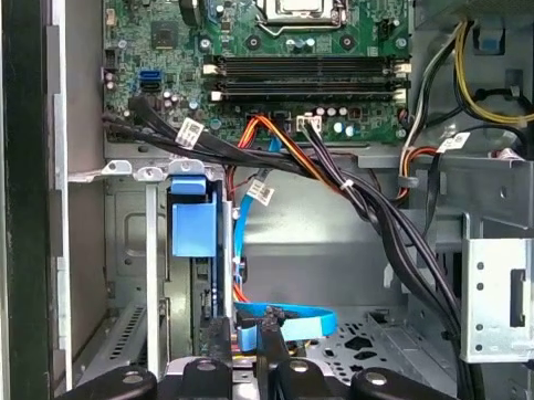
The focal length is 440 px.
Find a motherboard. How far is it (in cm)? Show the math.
Position in the image: (253, 3)
Edge pixels: (104, 18), (408, 18)
Apparent span = 408 − 104 = 304 px
True span ≈ 24.4 cm
Depth = focal length × true span ÷ apparent span = 440 × 24.4 ÷ 304 = 35.3 cm
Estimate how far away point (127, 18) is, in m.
0.35
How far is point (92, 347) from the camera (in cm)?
28.4
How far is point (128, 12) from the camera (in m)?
0.35
